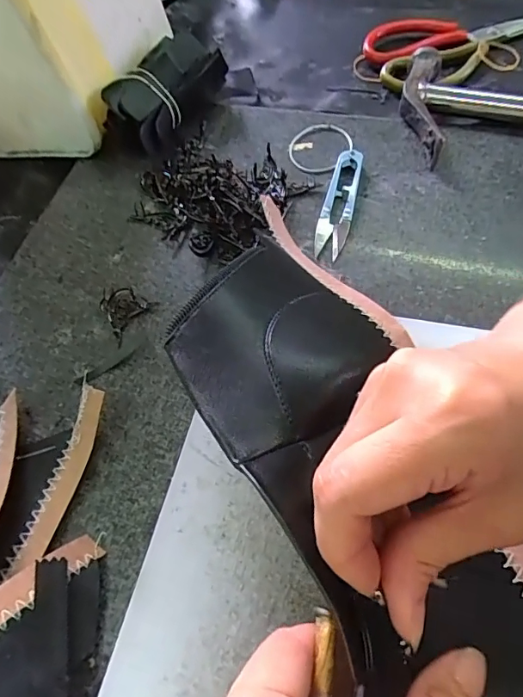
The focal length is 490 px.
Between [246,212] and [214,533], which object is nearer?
[214,533]

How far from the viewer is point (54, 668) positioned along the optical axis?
208 mm

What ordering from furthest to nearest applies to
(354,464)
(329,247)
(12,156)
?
(12,156) > (329,247) > (354,464)

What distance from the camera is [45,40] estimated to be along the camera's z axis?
0.346m

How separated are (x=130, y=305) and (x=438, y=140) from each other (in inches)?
9.93

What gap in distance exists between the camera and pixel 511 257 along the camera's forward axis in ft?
1.072

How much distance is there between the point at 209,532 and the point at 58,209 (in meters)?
0.291

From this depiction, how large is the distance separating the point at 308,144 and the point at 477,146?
5.28 inches

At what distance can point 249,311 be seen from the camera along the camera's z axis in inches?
10.73

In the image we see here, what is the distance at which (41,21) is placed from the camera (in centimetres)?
33.9

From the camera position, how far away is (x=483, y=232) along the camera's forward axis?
1.107ft

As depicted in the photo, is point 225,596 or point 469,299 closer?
point 225,596

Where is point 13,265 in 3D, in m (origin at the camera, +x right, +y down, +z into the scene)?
(-0.184, -0.062, 0.361)

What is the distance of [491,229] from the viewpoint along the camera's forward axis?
33.7cm

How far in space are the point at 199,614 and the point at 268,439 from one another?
84 millimetres

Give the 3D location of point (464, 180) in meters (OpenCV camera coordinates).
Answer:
(0.154, -0.127, 0.369)

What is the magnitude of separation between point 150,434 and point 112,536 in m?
0.057

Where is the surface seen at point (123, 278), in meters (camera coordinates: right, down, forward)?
(-0.098, -0.050, 0.345)

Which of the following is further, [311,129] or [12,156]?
[12,156]

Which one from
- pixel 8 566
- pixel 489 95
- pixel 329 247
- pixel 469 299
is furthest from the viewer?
pixel 489 95

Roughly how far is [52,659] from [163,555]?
61mm

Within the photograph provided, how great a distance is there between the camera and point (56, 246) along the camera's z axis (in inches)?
14.45

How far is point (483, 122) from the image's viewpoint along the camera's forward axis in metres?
0.398
